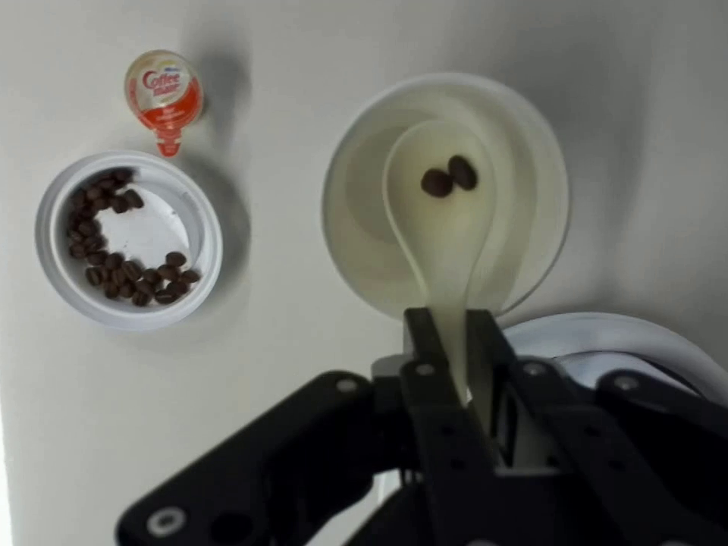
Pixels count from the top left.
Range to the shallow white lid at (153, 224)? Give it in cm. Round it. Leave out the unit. 30
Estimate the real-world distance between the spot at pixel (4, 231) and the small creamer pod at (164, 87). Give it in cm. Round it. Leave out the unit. 12
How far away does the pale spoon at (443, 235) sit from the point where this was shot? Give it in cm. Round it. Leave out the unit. 18
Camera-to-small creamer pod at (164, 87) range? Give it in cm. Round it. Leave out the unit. 25
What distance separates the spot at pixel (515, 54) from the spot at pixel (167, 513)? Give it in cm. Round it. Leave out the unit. 27
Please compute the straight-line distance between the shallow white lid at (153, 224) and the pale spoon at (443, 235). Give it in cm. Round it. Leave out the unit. 18
